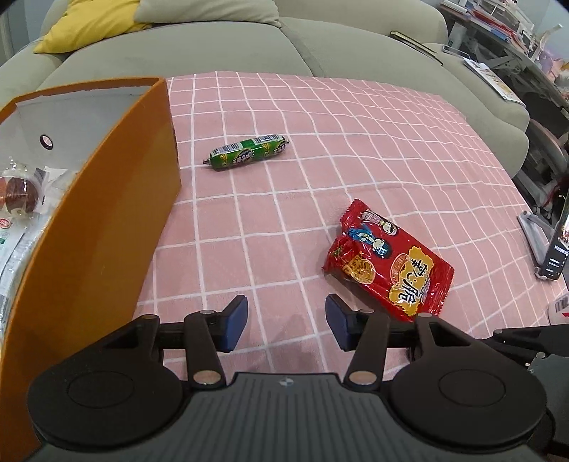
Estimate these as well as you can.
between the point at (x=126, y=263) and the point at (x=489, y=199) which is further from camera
The point at (x=489, y=199).

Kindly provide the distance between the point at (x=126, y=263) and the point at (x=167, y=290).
Roughly 4.8 centimetres.

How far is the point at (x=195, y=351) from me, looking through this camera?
Roughly 7.3 centimetres.

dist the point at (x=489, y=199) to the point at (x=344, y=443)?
Roughly 43.8 centimetres.

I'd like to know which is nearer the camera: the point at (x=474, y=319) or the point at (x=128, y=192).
The point at (x=128, y=192).

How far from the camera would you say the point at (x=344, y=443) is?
Roughly 3.9 centimetres.

